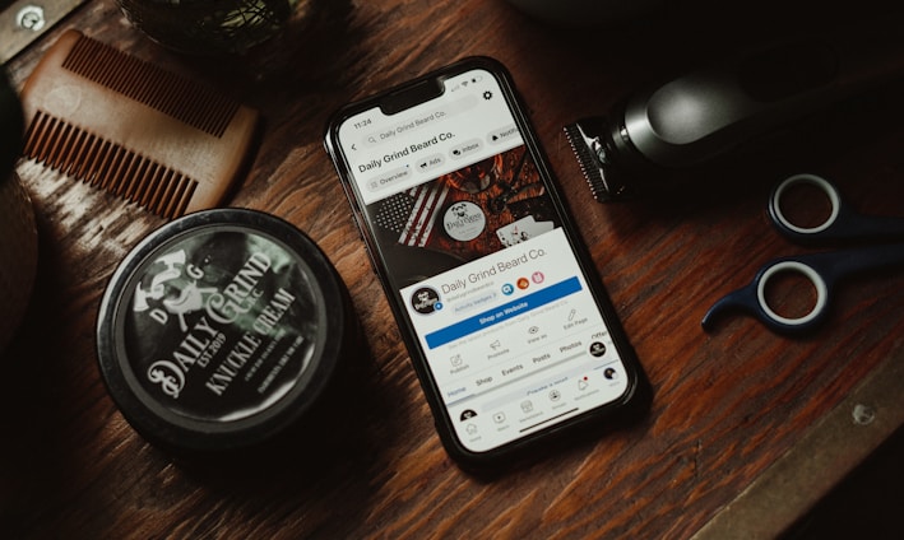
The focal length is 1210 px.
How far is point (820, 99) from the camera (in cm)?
41.5
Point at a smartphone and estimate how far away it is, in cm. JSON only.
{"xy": [482, 264], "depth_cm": 44.0}
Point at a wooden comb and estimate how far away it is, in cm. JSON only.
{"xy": [134, 127], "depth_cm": 44.2}
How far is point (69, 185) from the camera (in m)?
0.450
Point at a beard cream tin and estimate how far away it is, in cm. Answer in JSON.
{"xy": [222, 331], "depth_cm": 40.0}
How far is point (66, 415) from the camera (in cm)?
43.4
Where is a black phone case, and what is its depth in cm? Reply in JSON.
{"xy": [576, 243], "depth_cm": 44.1}
